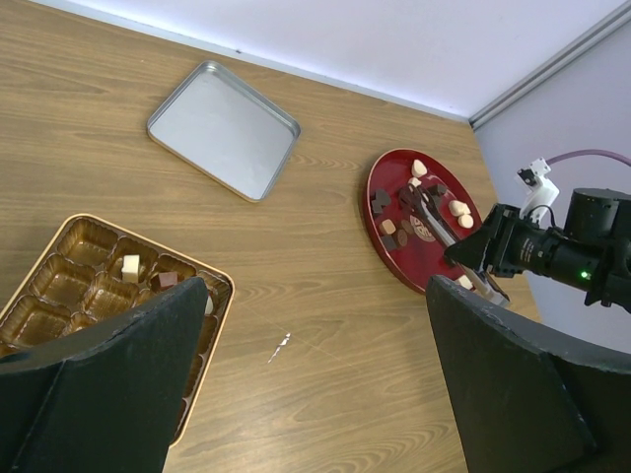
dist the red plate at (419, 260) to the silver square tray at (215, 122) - 40.8 centimetres
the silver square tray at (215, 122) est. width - 18.9 centimetres
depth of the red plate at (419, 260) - 68.1 centimetres
